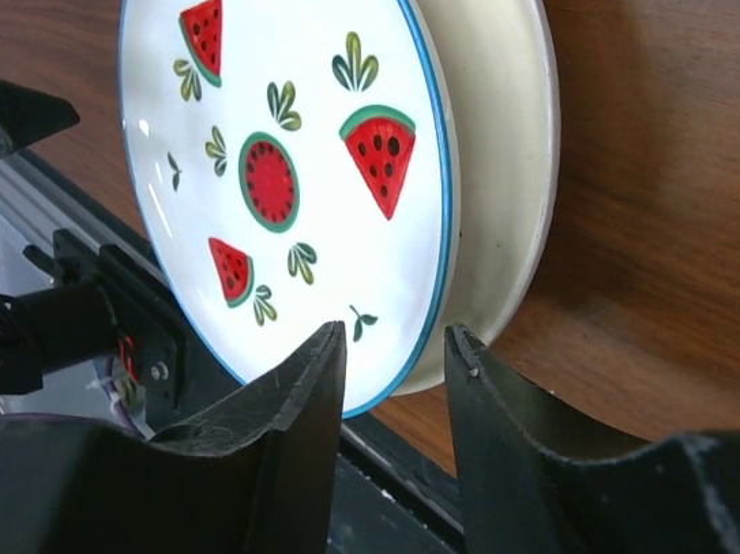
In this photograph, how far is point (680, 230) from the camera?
6.42 inches

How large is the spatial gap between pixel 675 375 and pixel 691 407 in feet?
0.040

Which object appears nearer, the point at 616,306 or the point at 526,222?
the point at 526,222

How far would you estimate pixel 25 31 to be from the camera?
454 mm

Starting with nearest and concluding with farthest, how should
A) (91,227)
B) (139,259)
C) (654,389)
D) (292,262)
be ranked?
(654,389) → (292,262) → (139,259) → (91,227)

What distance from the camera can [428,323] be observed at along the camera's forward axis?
16.0cm

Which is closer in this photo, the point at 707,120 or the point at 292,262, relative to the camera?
the point at 707,120

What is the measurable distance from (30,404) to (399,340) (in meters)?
0.648

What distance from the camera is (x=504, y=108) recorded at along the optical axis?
0.488 ft

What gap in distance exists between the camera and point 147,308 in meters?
0.407

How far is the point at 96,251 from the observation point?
458mm

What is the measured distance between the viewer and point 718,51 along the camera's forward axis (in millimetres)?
145

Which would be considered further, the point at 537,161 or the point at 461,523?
the point at 461,523

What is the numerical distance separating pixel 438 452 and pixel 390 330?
97mm

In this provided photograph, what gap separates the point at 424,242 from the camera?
169 millimetres

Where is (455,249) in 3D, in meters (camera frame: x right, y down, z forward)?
(0.024, -0.008, 0.151)

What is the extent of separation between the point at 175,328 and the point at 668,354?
32.3cm

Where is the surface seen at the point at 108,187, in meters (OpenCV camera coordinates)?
(-0.201, -0.069, 0.420)

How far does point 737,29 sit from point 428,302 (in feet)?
0.386

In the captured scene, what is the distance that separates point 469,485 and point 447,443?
0.164 metres

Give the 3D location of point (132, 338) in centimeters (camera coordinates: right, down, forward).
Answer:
(-18.5, 4.8, 42.7)

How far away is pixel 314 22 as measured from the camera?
178mm

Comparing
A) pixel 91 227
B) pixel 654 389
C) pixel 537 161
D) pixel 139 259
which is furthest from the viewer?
pixel 91 227
